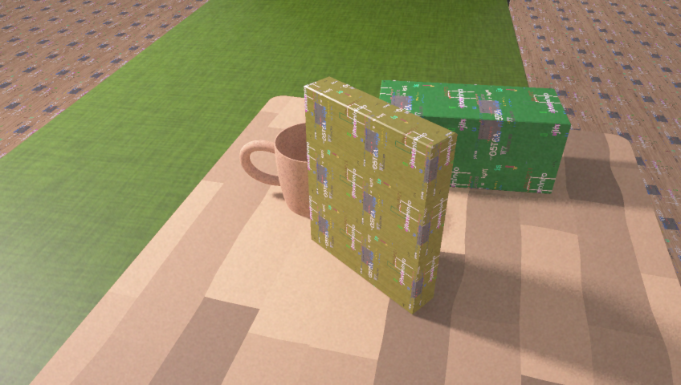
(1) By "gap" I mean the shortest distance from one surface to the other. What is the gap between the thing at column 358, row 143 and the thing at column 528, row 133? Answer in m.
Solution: Around 0.084 metres
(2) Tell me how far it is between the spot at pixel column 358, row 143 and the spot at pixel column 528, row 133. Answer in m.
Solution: Around 0.206 metres
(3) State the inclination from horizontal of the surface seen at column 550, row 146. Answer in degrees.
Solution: Around 90°
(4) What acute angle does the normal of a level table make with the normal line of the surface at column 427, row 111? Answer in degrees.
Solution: Around 1°
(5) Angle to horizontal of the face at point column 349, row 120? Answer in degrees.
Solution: Around 90°
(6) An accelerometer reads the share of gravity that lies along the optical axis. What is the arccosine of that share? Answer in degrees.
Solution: Around 54°
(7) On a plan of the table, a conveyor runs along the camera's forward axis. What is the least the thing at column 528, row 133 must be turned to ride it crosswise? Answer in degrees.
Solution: Around 7°
